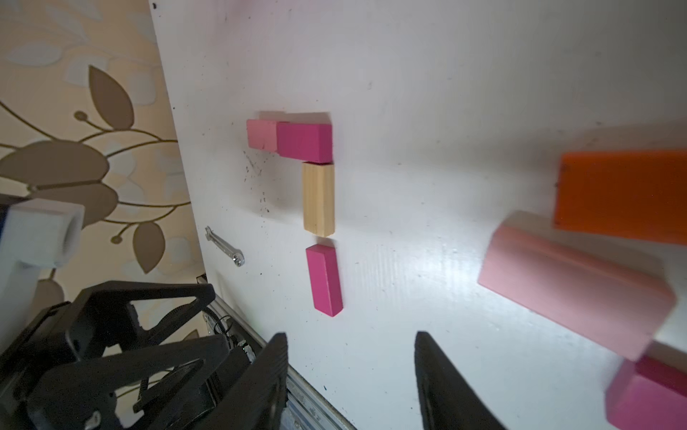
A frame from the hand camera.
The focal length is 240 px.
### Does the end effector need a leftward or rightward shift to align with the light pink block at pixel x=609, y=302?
right

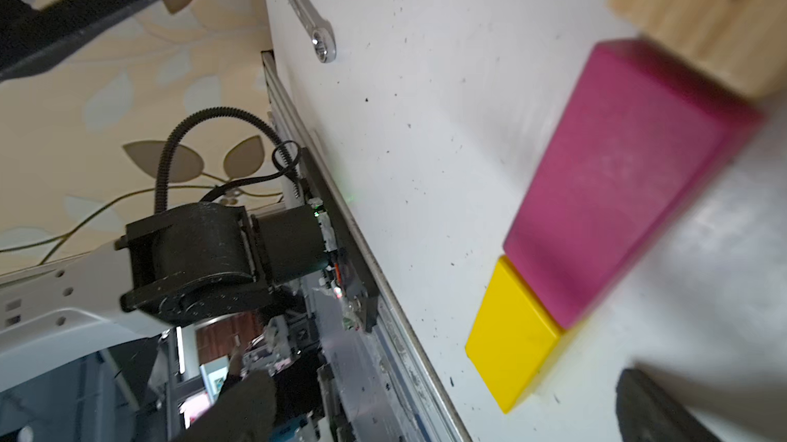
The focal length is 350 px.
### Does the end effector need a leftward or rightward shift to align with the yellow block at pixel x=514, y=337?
right

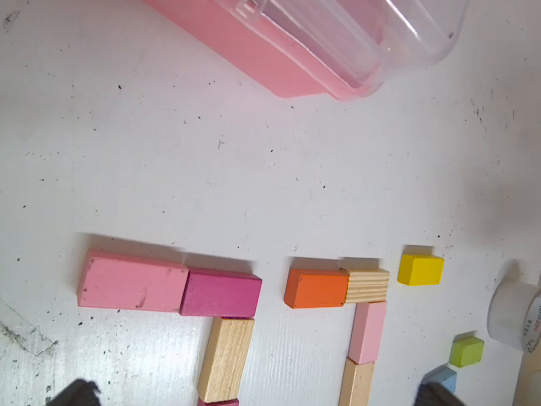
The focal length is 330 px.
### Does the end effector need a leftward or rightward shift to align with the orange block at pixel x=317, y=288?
right

